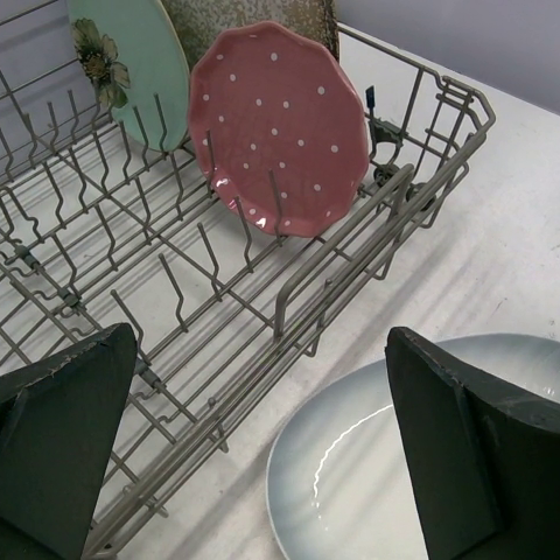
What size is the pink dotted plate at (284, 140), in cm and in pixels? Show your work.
Real size ~ 19.0 cm
Opposite edges: (257, 24), (299, 236)
Apparent size = sqrt((299 - 257)**2 + (236 - 24)**2) = 216 px
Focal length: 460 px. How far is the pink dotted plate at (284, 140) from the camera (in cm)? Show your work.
Depth = focal length * real size / apparent size = 460 * 19.0 / 216 = 40.5 cm
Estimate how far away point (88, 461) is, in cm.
11.4
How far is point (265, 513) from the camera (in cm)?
36.4
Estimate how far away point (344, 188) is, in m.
0.410
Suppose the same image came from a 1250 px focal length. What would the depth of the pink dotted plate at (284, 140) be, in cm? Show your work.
Depth = focal length * real size / apparent size = 1250 * 19.0 / 216 = 110.0 cm
